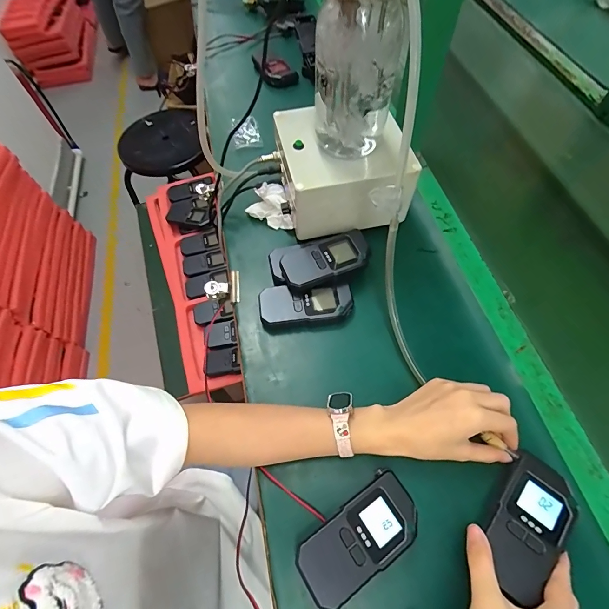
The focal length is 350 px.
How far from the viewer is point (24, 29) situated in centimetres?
132.3

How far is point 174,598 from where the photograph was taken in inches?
13.59

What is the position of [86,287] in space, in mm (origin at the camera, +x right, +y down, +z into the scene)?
(-823, -66, 1310)

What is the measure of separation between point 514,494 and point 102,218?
1704 mm

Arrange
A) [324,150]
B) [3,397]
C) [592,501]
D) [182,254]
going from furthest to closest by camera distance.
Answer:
[182,254] → [324,150] → [592,501] → [3,397]

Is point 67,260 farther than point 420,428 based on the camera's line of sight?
Yes

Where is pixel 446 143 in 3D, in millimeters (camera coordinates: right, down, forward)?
(250, -282, 609)

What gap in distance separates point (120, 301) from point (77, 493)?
46.77 inches

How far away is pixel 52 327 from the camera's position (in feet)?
3.478

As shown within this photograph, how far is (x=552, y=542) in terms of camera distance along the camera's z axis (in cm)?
29.4

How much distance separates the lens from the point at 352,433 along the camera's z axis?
327mm

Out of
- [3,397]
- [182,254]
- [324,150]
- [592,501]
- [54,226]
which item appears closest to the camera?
[3,397]

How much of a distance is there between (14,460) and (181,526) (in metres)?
0.248

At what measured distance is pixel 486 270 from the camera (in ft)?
1.533

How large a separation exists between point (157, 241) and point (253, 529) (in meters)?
0.650

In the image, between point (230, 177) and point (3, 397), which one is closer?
point (3, 397)

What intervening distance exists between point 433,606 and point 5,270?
1.155 metres

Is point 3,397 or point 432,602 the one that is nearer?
point 3,397

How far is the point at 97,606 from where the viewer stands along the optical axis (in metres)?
0.244

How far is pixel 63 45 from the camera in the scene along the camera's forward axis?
4.644ft

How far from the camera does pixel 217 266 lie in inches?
29.96

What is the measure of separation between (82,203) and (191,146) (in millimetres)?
747

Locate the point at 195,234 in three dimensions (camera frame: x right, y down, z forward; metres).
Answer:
(-0.253, -0.163, 0.810)
